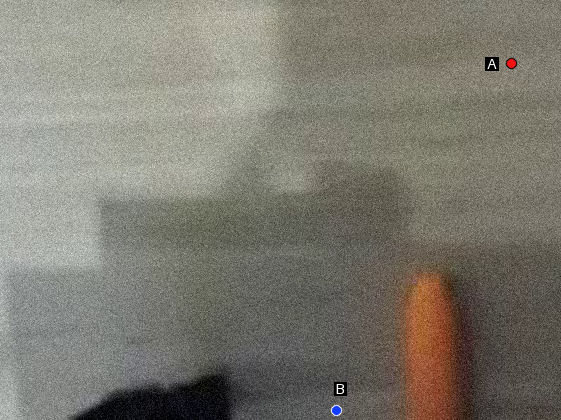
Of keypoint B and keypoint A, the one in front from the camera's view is keypoint A.
